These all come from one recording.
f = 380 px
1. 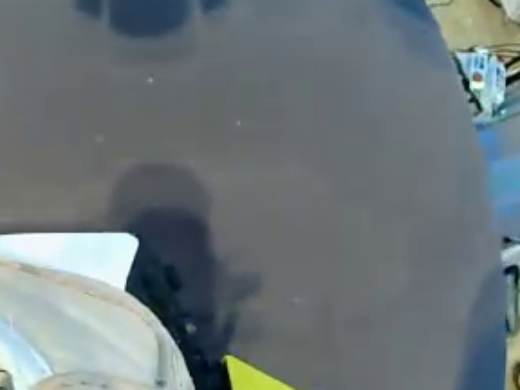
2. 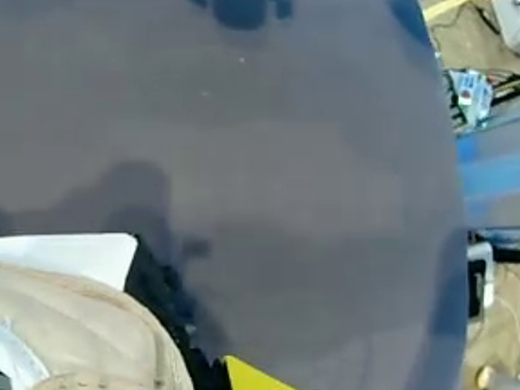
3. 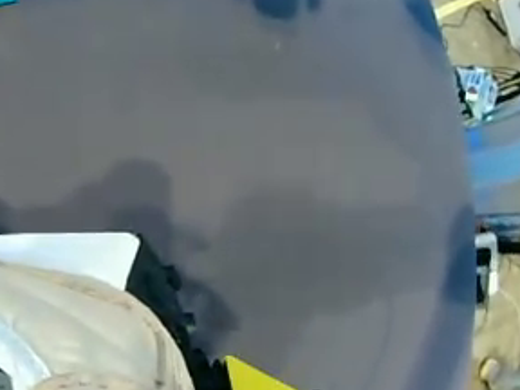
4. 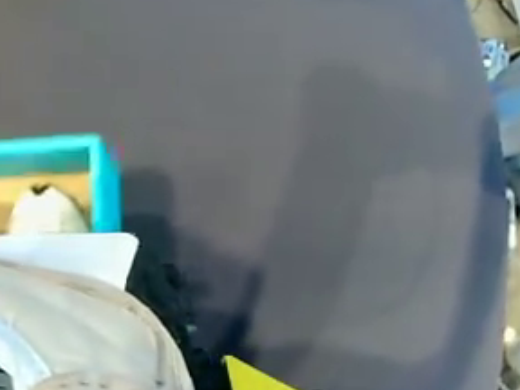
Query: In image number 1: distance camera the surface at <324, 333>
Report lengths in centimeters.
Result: 28.2 cm.
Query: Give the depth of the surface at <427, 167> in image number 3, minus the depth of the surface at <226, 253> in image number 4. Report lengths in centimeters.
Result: 7.5 cm.
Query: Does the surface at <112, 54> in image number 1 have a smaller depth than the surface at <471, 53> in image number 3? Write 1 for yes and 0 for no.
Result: 1
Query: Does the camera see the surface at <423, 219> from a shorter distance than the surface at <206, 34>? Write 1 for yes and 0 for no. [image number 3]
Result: 0
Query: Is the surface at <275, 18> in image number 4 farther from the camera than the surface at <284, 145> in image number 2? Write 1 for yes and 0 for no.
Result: 1
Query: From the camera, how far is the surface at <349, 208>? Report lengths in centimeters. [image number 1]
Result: 30.1 cm.
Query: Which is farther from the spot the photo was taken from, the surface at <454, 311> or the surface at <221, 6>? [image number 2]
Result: The surface at <454, 311>.
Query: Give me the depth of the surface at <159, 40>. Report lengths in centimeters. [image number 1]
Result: 28.3 cm.
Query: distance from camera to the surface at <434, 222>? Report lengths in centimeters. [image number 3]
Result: 51.2 cm.
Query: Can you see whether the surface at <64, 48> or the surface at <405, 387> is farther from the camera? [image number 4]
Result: The surface at <405, 387>.
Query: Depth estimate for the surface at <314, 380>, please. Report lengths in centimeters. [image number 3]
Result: 43.7 cm.
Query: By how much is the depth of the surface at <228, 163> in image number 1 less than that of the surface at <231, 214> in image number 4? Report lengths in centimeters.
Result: 16.6 cm.
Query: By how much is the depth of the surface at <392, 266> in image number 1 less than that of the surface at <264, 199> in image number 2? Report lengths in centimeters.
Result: 9.7 cm.
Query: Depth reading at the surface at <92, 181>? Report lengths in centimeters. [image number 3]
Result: 38.0 cm.
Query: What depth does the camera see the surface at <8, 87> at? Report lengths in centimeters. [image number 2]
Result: 32.8 cm.
